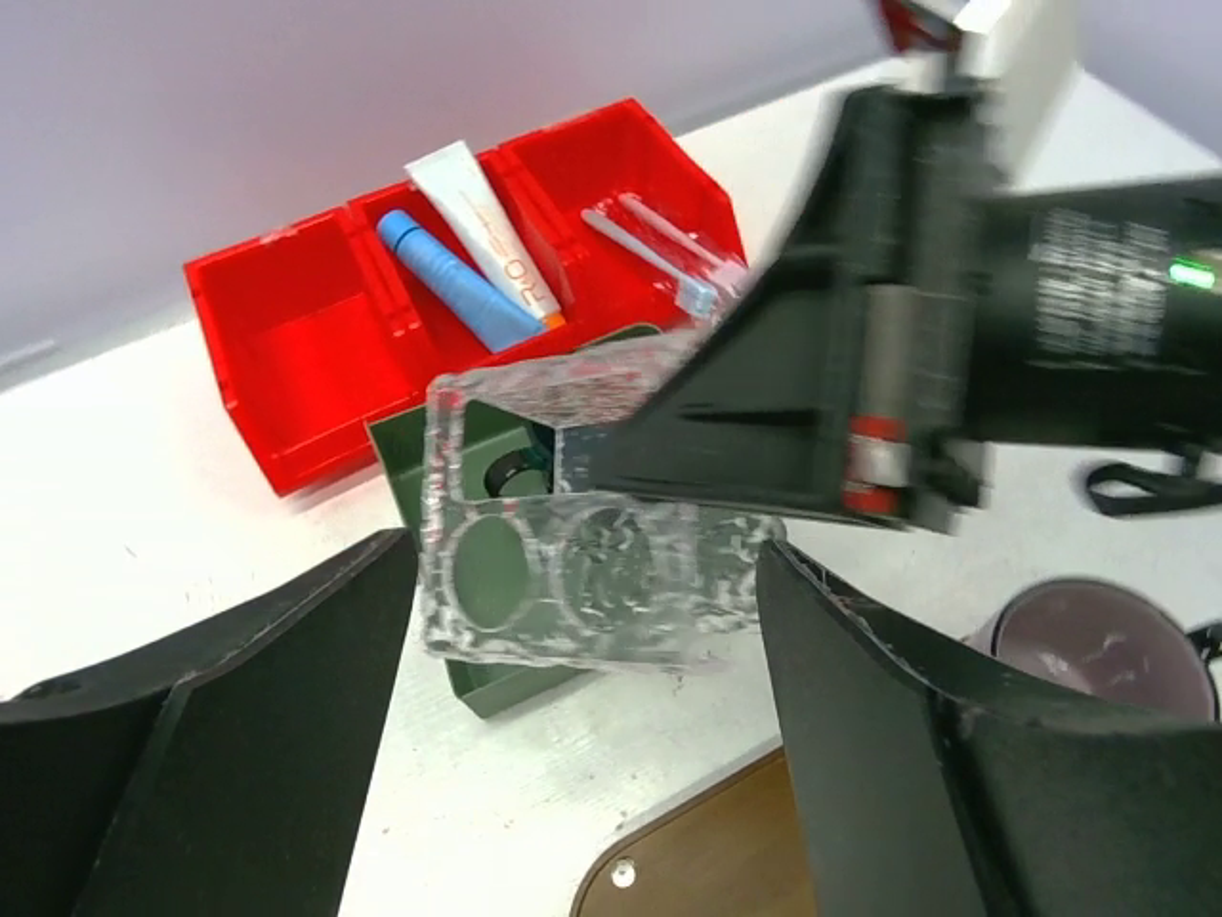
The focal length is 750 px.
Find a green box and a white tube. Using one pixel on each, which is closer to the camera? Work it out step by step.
Green box: pixel (489, 688), depth ≈ 38.9 cm
White tube: pixel (451, 180), depth ≈ 54.4 cm
Depths: 38.9 < 54.4
Closer to the camera: green box
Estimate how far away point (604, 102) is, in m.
0.668
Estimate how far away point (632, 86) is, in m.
0.669
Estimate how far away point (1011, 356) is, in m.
0.152
